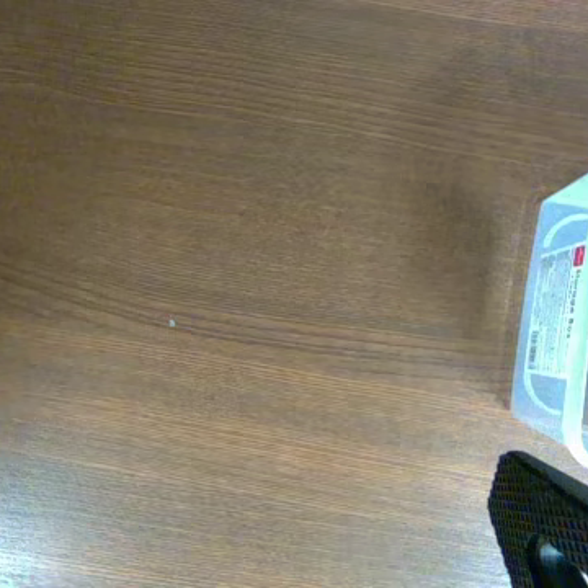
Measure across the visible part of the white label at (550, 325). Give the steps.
Physical size ≈ 7.8 cm
Opposite edges: (543, 375), (562, 249)
Apparent size = √((562 - 543)² + (375 - 249)²) = 127 px
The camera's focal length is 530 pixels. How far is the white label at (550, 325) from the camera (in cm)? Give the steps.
Depth = focal length · physical size / apparent size = 530 · 7.8 / 127 = 32.6 cm
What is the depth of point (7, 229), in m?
0.410
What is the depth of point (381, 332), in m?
0.389
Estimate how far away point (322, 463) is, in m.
0.386
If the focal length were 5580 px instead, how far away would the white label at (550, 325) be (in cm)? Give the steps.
Depth = focal length · physical size / apparent size = 5580 · 7.8 / 127 = 342.7 cm
